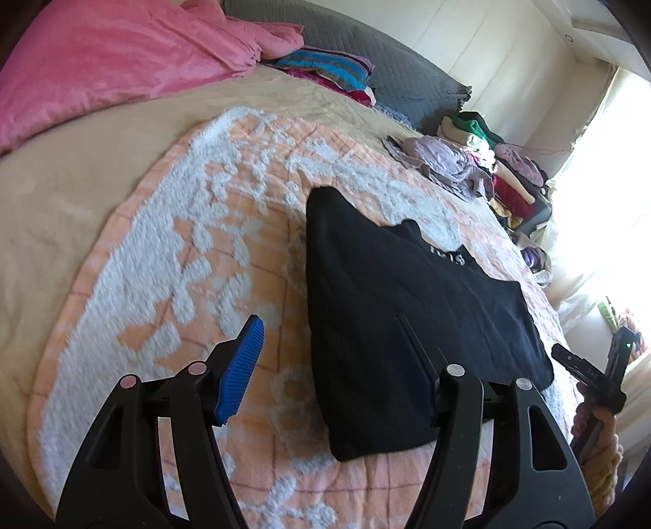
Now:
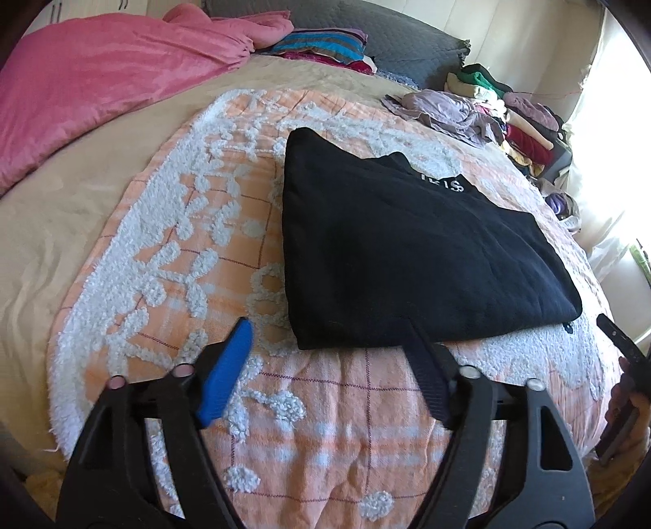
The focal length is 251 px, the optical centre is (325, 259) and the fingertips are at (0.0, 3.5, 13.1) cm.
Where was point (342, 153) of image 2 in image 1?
[363, 220]
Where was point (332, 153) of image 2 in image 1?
[354, 220]
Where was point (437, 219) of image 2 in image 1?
[449, 308]
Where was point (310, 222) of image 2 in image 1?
[339, 318]
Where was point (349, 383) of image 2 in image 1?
[373, 487]
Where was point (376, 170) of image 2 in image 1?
[393, 243]
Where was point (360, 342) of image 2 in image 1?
[382, 448]
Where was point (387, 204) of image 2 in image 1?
[405, 290]
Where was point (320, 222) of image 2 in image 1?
[348, 318]
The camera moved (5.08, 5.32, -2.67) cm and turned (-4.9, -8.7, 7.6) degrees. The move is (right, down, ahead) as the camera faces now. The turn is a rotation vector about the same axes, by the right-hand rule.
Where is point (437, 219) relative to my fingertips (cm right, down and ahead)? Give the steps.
Same point in image 1: (449, 308)
Lens distortion: too large to triangulate
Depth ≈ 23.9 cm
Right of the camera ≈ 11.6 cm
Down from the camera ≈ -4.1 cm
Offset = (right, down, depth) - fingertips = (11.6, -4.1, 23.9) - (0.0, 3.5, 13.1) = (11.6, -7.6, 10.8) cm
Between the fingers? no
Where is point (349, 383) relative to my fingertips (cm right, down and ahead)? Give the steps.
Same point in image 1: (373, 487)
Lens distortion: too large to triangulate
Depth ≈ 13.7 cm
Right of the camera ≈ 1.4 cm
Down from the camera ≈ 7.5 cm
Offset = (right, down, depth) - fingertips = (1.4, 7.5, 13.7) - (0.0, 3.5, 13.1) = (1.4, 4.0, 0.6) cm
Between the fingers? no
